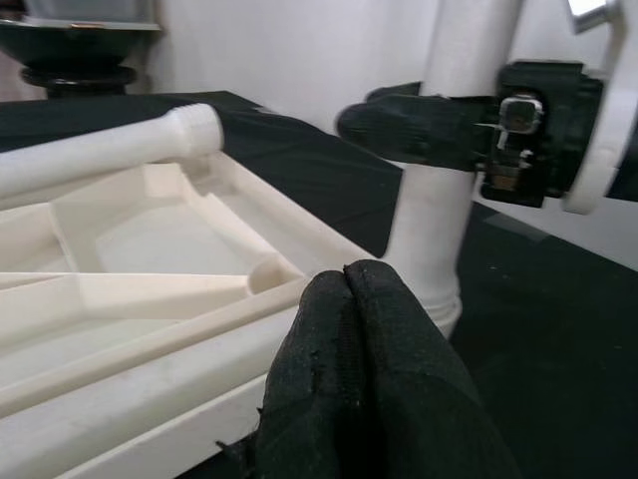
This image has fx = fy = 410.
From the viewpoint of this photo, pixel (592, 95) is 14 cm away.
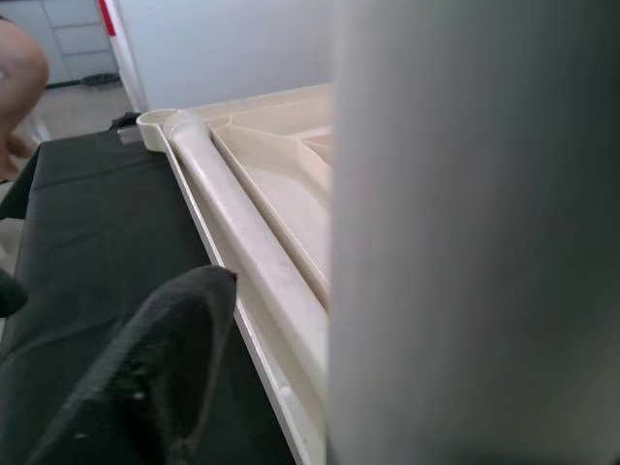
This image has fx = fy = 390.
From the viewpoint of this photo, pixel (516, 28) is 9 cm away.
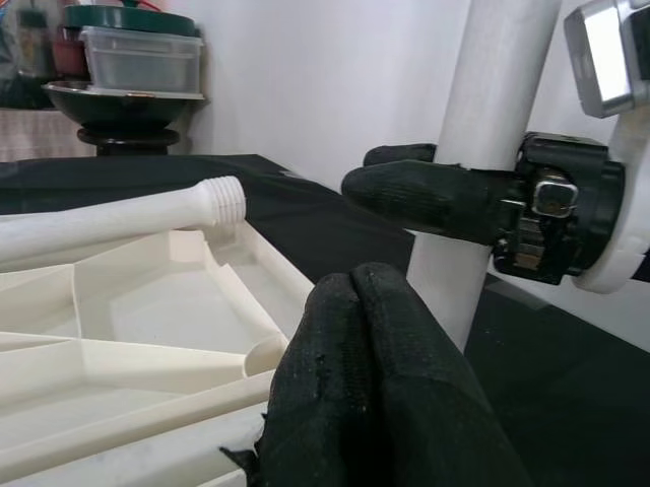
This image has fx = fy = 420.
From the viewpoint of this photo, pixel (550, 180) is 15 cm away.
